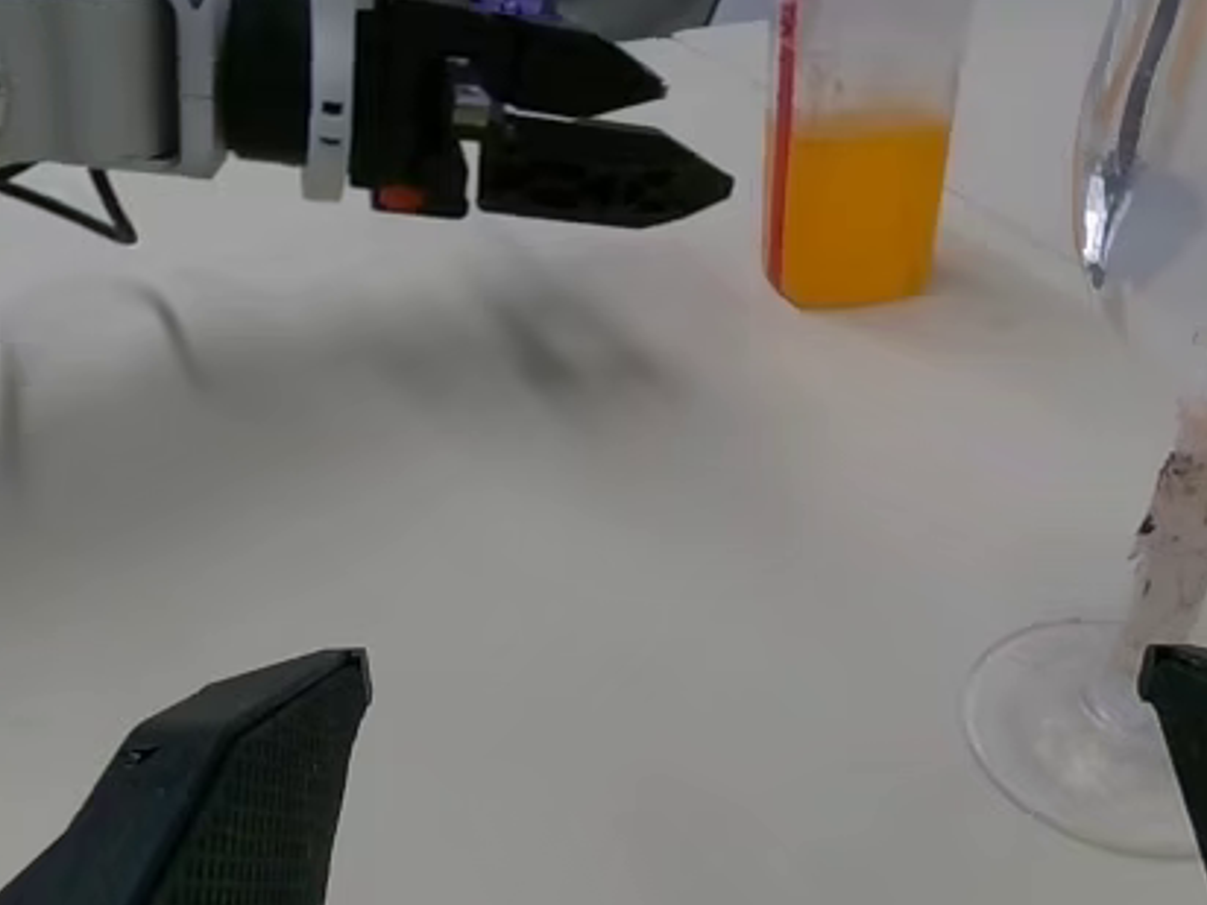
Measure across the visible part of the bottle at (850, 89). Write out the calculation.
Actual size ≈ 6.0 cm
Opposite edges: (771, 86), (953, 93)
Size in the image = √((953 - 771)² + (93 - 86)²) = 182 px
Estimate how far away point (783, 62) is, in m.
0.352
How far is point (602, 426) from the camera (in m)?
0.348
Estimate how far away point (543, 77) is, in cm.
33.2
